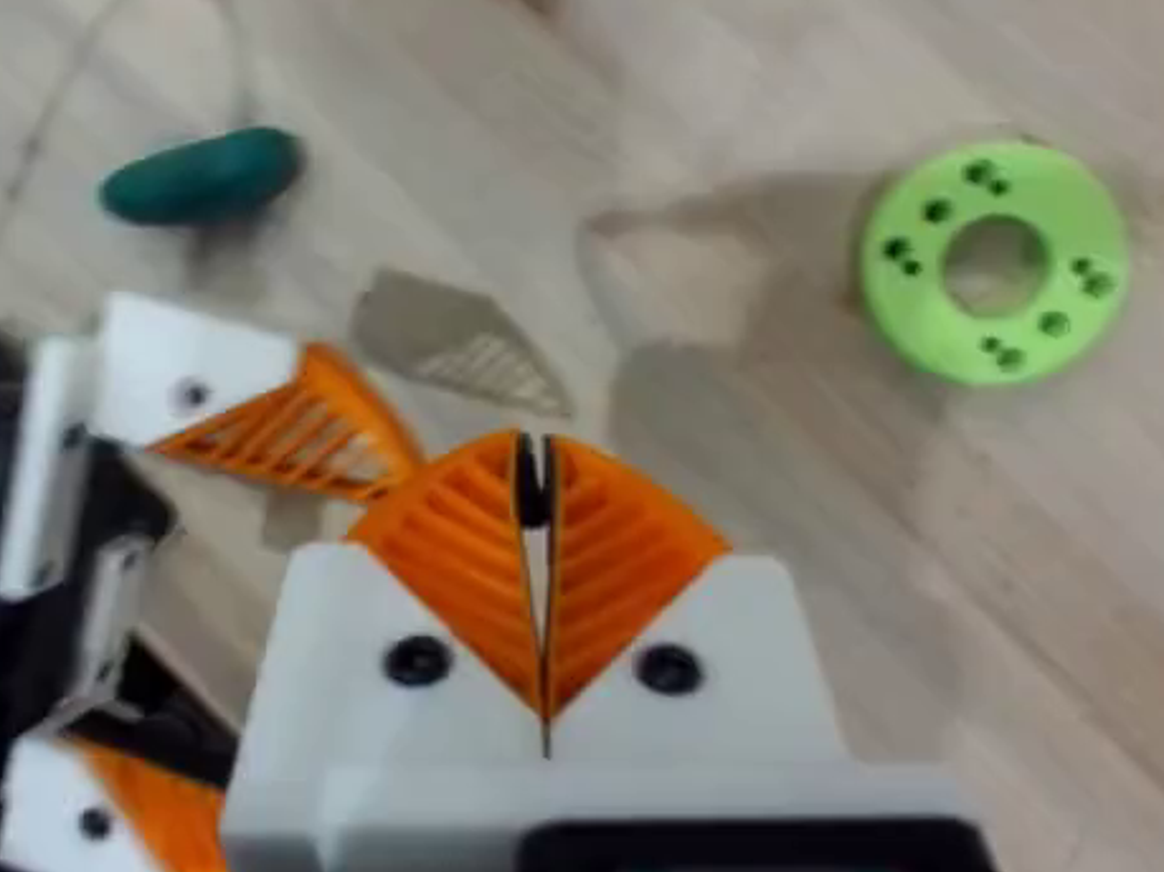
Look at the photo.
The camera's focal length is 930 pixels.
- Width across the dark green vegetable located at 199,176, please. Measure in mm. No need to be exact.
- Best guess: 33 millimetres.
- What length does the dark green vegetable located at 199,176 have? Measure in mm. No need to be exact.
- I'd guess 86 millimetres.
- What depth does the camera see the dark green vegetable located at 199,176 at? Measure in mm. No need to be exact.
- It's about 378 millimetres away.
